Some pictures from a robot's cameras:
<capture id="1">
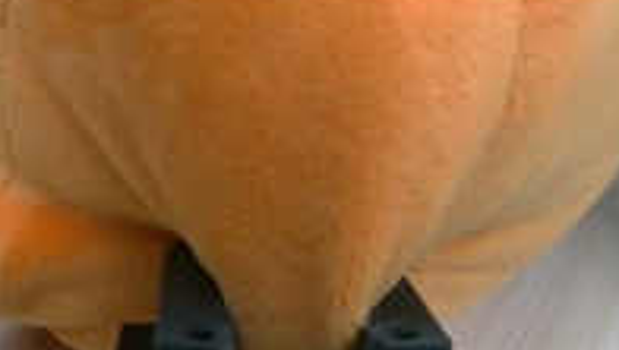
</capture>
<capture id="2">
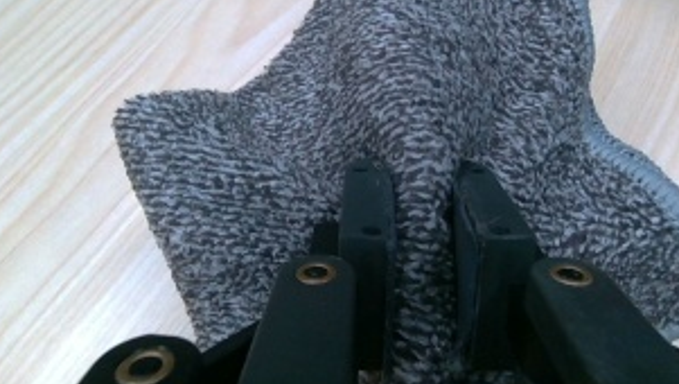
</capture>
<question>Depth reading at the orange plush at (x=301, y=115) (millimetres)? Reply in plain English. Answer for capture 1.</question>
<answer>About 74 millimetres.</answer>
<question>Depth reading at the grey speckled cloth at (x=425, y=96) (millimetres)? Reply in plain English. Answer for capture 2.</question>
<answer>It's 105 millimetres away.</answer>
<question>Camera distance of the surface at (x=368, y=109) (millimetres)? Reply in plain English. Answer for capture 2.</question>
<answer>Roughly 111 millimetres.</answer>
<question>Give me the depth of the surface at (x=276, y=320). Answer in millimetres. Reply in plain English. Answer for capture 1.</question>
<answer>That's 82 millimetres.</answer>
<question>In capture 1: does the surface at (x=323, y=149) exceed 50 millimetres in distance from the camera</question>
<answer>yes</answer>
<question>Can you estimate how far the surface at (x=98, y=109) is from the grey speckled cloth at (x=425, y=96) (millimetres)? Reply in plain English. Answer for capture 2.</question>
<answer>About 154 millimetres.</answer>
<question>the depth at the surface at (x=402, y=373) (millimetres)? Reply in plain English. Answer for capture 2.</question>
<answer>86 millimetres from the camera.</answer>
